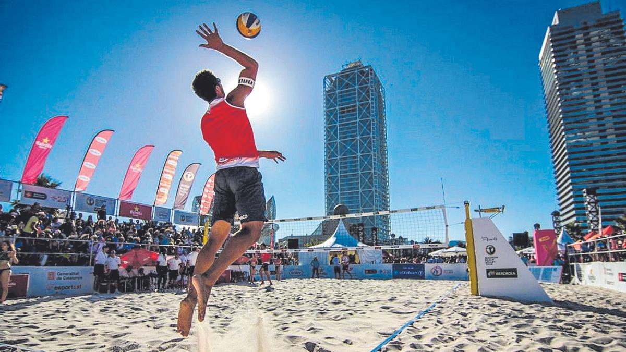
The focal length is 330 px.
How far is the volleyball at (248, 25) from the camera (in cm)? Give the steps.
Edges: (248, 11), (248, 39)
Actual size ≈ 23.5 cm
Apparent size = 39 - 11 = 28 px
Depth = focal length * actual size / apparent size = 330 * 23.5 / 28 = 277.0 cm
